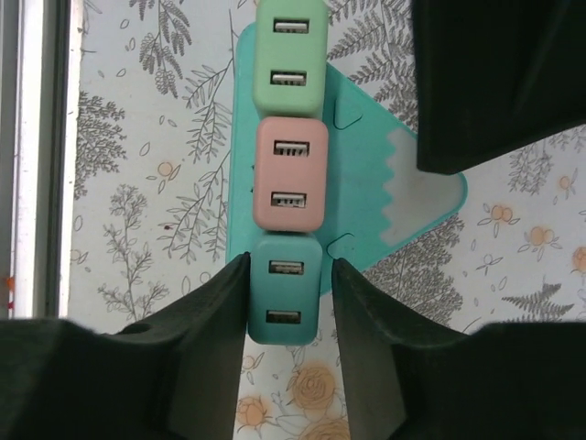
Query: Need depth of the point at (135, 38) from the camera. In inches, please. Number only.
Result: 7.3
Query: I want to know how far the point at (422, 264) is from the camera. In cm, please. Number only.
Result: 22.9
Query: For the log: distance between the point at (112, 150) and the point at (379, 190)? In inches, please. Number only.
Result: 5.4
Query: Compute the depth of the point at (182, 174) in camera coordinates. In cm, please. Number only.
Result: 19.4
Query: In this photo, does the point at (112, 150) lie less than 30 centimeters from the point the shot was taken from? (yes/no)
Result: yes
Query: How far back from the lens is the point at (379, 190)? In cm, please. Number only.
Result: 17.2
